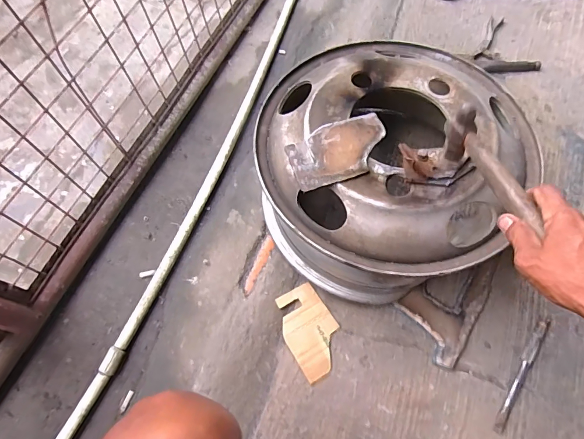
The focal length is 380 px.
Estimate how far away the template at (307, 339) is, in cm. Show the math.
Endpoints: (283, 294), (328, 372)
Physical span ≈ 15.3 cm
Apparent span = √((328 − 283)² + (372 − 294)²) = 90 px
Depth = focal length × physical span ÷ apparent span = 380 × 15.3 ÷ 90 = 64.6 cm
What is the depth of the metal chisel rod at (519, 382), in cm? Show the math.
Endpoints: (546, 318), (495, 431)
Physical span ≈ 19.6 cm
Apparent span = √((546 − 495)² + (431 − 318)²) = 124 px
Depth = focal length × physical span ÷ apparent span = 380 × 19.6 ÷ 124 = 60.1 cm
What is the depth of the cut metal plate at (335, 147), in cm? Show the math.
Endpoints: (289, 164), (386, 132)
Physical span ≈ 14.3 cm
Apparent span = √((386 − 289)² + (164 − 132)²) = 102 px
Depth = focal length × physical span ÷ apparent span = 380 × 14.3 ÷ 102 = 53.3 cm
